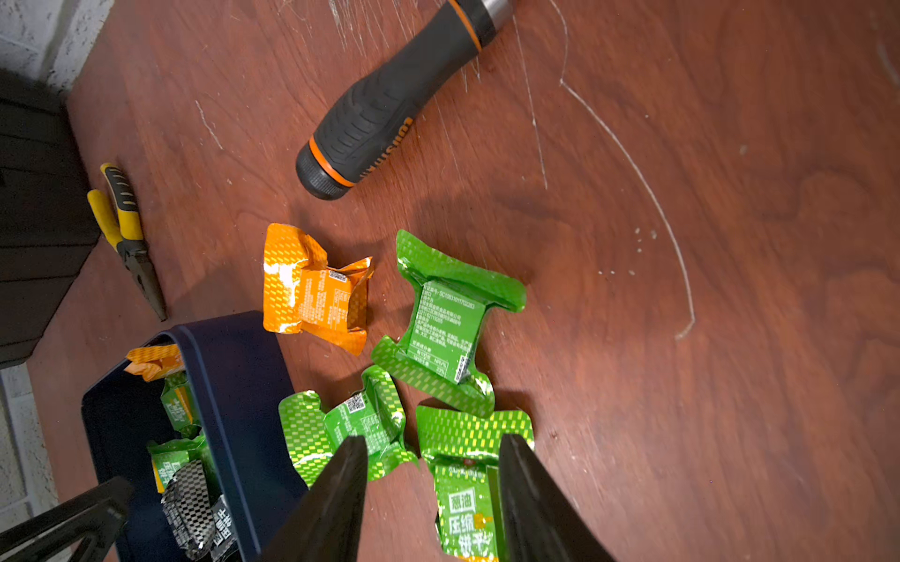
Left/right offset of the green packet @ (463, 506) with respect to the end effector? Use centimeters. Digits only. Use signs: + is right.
1.1
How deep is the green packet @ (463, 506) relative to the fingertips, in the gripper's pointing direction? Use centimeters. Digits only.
2.8
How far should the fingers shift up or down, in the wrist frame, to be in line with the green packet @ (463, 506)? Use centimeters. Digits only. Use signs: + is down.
7.3
